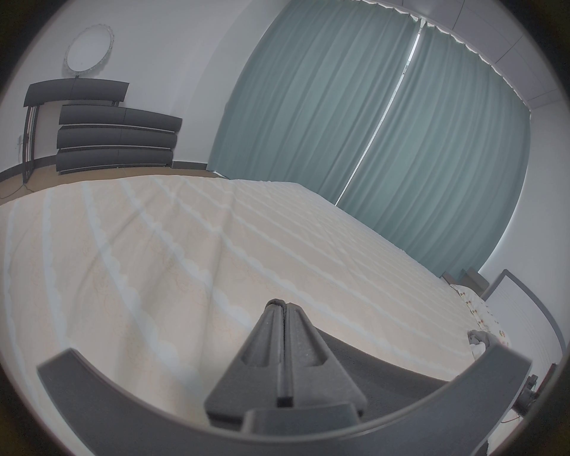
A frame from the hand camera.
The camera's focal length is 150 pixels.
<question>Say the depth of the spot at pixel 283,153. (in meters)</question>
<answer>1.466 meters</answer>
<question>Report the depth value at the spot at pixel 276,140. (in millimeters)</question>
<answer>1457 millimeters</answer>
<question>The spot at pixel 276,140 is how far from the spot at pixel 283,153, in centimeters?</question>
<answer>16.2 centimeters</answer>
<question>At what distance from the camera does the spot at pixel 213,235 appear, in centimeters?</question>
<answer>22.0 centimeters</answer>
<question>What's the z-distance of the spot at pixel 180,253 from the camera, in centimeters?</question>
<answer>16.4 centimeters</answer>
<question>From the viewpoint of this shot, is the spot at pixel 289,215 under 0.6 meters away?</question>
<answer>yes</answer>
